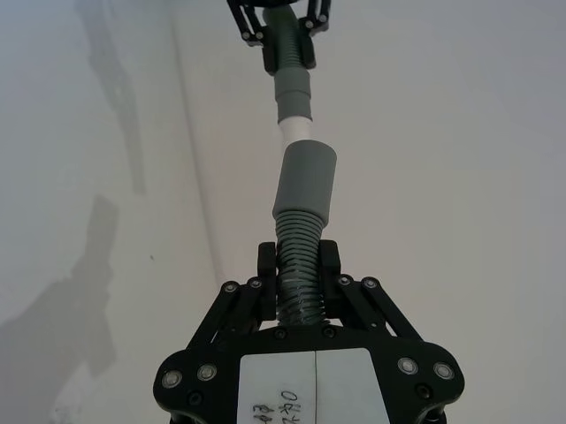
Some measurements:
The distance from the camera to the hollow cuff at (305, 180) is 17.4 cm.
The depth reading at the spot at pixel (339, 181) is 52.7 cm.
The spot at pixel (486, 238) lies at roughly 47.2 cm from the camera.
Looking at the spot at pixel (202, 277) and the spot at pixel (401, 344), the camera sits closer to the spot at pixel (401, 344).
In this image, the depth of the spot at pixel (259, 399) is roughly 9.7 cm.
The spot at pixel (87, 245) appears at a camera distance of 26.9 cm.
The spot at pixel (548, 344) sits 43.7 cm from the camera.
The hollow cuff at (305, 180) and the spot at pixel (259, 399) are 10.4 cm apart.
